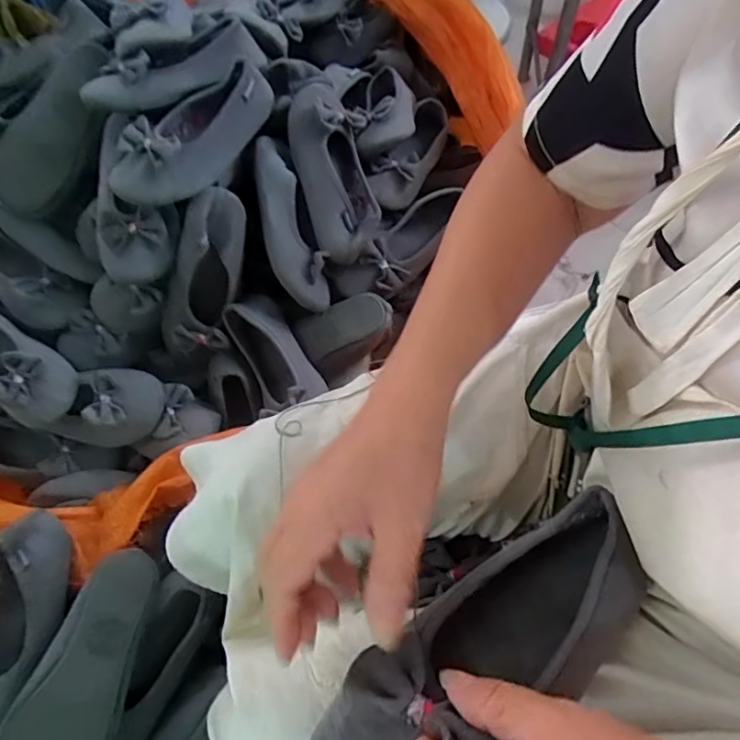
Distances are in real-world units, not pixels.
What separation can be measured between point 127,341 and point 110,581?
31.5 centimetres

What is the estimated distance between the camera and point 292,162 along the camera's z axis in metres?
0.733

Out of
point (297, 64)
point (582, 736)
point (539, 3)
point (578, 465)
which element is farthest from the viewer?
point (539, 3)

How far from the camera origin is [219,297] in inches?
28.29

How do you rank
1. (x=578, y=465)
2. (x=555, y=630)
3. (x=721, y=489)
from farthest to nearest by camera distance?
(x=578, y=465), (x=555, y=630), (x=721, y=489)

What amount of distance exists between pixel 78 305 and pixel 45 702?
476mm

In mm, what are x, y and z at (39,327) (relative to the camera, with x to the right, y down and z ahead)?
(-449, -58, 743)

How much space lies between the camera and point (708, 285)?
231 mm

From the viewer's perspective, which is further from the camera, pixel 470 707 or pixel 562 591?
pixel 562 591

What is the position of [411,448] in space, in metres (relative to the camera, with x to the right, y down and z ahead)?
(0.021, 0.040, 0.281)

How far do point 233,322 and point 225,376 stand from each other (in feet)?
0.234

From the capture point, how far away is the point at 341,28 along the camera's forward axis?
36.39 inches

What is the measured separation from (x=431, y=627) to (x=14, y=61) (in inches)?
43.47

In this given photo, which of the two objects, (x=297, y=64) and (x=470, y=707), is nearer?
(x=470, y=707)

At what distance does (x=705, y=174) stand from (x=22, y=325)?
799 millimetres

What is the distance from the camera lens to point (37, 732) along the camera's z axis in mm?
514

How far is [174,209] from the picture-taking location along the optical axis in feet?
2.274

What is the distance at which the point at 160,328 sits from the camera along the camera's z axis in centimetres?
74.4

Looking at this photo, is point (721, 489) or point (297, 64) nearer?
point (721, 489)

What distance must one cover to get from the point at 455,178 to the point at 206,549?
2.442 feet

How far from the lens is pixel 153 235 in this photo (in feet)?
2.255

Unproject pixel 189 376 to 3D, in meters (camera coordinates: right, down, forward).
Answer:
(-0.258, 0.010, 0.783)

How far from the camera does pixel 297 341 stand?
71.9 centimetres
